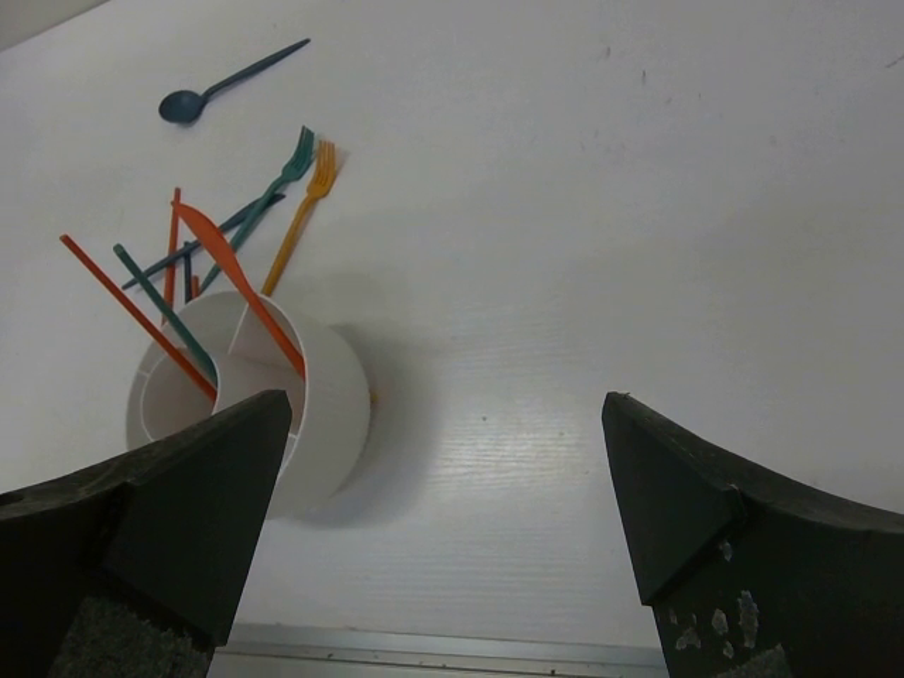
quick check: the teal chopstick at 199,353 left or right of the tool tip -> left
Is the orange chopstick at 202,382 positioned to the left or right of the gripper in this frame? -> left
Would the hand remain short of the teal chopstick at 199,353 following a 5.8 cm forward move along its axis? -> yes
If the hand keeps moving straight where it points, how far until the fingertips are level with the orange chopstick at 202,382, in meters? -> 0.110 m
